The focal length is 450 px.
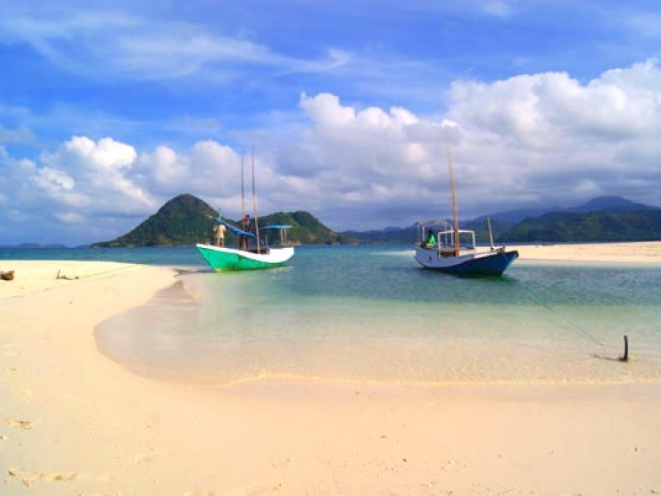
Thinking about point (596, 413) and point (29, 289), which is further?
point (29, 289)

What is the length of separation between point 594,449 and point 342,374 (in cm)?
460

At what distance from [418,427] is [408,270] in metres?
34.8

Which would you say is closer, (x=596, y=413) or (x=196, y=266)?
(x=596, y=413)

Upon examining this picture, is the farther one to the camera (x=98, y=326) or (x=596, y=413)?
(x=98, y=326)

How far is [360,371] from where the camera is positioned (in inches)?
353

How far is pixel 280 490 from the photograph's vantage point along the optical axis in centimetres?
436

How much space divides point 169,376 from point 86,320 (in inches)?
303

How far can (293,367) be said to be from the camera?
929cm

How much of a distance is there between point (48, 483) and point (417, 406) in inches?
186

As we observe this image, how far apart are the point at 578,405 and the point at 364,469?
3993mm

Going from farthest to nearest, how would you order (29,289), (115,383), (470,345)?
(29,289) → (470,345) → (115,383)

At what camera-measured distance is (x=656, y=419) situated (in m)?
6.17

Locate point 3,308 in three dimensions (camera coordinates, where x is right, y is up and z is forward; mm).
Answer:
(-11211, -2069, 15848)

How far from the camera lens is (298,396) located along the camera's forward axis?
7.48 meters

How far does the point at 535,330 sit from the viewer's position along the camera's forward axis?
1290 centimetres

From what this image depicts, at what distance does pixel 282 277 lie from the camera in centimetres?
3407

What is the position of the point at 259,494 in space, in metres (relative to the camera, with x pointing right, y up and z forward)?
(-0.67, -2.32, 4.27)

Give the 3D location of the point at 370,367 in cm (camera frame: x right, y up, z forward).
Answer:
(83, -246, 928)

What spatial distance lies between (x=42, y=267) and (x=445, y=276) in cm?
3226

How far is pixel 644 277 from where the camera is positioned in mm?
27477

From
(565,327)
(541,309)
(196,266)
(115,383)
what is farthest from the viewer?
(196,266)

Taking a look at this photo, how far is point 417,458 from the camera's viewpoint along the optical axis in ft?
16.5
